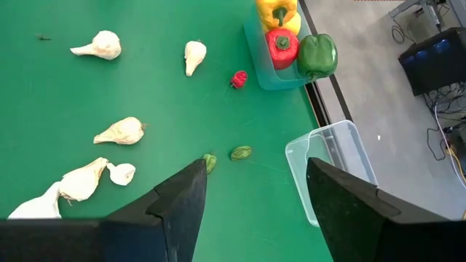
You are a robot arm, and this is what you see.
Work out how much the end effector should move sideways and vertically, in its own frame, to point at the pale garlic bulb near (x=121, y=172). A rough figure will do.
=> 170 mm to the left / 118 mm down.
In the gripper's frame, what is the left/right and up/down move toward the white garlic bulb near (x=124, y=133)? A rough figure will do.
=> 170 mm to the left / 69 mm down.
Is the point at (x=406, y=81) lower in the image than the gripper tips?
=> No.
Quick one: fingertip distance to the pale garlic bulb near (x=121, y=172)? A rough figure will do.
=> Roughly 286 mm.
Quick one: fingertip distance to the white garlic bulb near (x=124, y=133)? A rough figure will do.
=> Roughly 288 mm.
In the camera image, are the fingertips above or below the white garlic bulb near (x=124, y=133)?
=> Below.
